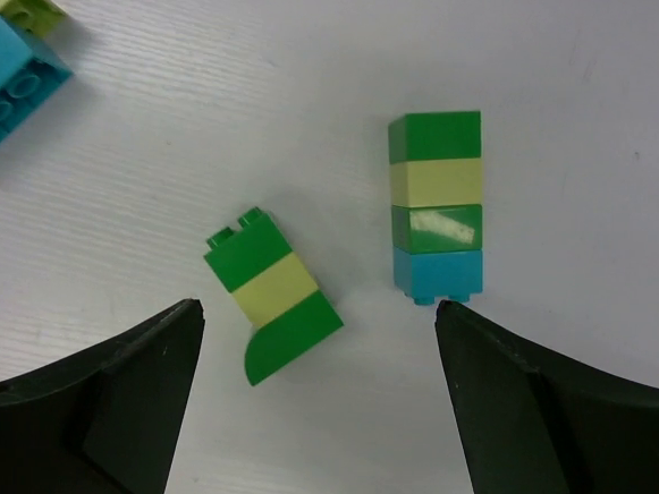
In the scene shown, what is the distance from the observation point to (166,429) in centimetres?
11.8

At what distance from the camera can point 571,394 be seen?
72mm

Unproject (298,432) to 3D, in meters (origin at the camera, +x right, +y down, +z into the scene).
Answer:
(-0.016, 0.094, 0.225)

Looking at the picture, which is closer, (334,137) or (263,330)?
(263,330)

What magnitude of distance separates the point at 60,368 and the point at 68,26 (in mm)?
171

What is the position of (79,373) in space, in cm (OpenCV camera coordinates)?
(-4.9, 2.5, 8.5)

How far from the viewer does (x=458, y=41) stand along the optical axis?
210 millimetres

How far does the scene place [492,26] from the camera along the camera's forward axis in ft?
0.691

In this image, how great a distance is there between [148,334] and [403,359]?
14.7 cm

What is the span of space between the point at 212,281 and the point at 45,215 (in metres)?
0.082

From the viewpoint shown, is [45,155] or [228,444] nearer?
[45,155]

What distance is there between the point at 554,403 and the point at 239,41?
189 millimetres

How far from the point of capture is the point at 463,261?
0.189m

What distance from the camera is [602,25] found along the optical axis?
0.709 ft

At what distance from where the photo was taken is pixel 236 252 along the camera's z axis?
181mm

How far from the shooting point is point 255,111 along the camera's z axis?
204 mm

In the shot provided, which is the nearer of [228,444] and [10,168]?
[10,168]

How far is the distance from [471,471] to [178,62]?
7.64 inches

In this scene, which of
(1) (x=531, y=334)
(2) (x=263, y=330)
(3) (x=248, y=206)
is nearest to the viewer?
(2) (x=263, y=330)

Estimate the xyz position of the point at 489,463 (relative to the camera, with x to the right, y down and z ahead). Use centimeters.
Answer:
(3.7, 5.1, 10.4)

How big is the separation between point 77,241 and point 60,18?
98mm

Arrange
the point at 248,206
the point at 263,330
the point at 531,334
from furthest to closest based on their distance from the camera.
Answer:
the point at 531,334 → the point at 248,206 → the point at 263,330

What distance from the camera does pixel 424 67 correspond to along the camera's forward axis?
0.210 metres
